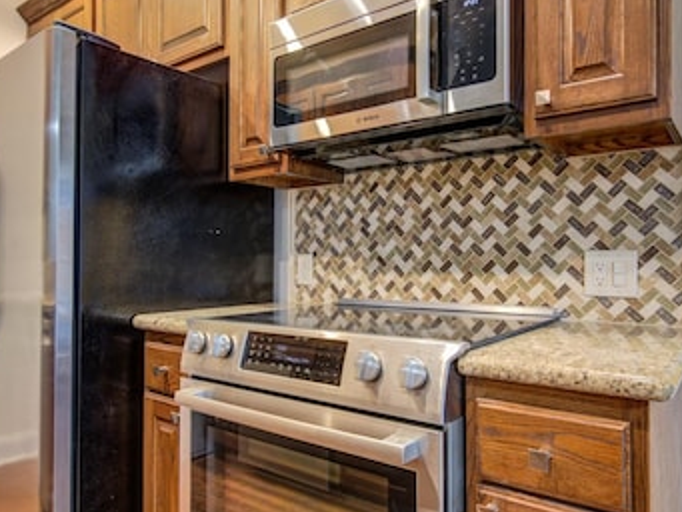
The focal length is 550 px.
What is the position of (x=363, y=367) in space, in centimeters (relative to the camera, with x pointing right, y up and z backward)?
(5, -22, -112)

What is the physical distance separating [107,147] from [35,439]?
883 millimetres

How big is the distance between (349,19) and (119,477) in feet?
5.07

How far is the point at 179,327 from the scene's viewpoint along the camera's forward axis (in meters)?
1.61

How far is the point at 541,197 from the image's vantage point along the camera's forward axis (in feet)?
5.31

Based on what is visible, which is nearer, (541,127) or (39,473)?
(541,127)

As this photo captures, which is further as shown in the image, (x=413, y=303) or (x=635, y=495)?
(x=413, y=303)

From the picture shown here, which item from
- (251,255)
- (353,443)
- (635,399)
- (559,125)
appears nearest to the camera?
(635,399)

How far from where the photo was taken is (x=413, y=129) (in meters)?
1.50

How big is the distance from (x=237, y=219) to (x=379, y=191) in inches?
22.3

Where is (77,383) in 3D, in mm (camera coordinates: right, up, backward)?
(-768, -370, -1638)

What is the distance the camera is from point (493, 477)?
3.33ft

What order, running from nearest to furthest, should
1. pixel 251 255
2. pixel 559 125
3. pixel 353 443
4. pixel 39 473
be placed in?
pixel 353 443 < pixel 559 125 < pixel 39 473 < pixel 251 255

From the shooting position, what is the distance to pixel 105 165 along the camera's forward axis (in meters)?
1.70

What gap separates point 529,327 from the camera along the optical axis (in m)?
1.43

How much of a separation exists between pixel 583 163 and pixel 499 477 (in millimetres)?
948

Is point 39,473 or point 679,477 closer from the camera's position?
point 679,477

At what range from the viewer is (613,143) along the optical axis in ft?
4.56

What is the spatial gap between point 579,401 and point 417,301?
968mm

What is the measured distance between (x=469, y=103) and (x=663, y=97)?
418 millimetres

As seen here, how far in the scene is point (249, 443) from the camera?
4.46 ft

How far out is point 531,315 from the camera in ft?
5.25

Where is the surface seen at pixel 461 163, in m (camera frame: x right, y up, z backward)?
(0.40, 0.31, -1.79)
